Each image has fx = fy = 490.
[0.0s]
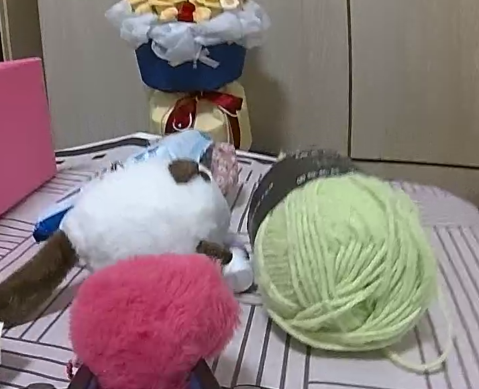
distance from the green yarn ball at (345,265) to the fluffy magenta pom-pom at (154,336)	9.9 centimeters.
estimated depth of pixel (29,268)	22.6 centimeters.
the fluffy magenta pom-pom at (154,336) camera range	12.4 centimeters.
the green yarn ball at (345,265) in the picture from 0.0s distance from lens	19.8 centimeters.
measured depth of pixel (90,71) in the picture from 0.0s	111.2 centimeters.
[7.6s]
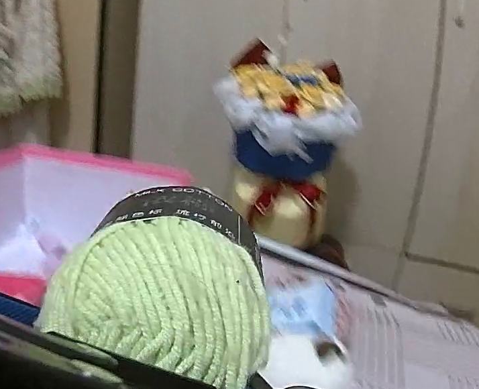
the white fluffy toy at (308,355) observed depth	31.5 centimeters.
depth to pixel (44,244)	52.9 centimeters.
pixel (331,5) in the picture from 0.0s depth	101.7 centimeters.
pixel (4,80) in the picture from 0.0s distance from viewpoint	35.3 centimeters.
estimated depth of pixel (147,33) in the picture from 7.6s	116.6 centimeters.
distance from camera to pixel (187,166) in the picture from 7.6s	122.6 centimeters.
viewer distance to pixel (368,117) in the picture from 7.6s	111.0 centimeters.
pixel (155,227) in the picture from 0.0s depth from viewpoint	23.9 centimeters.
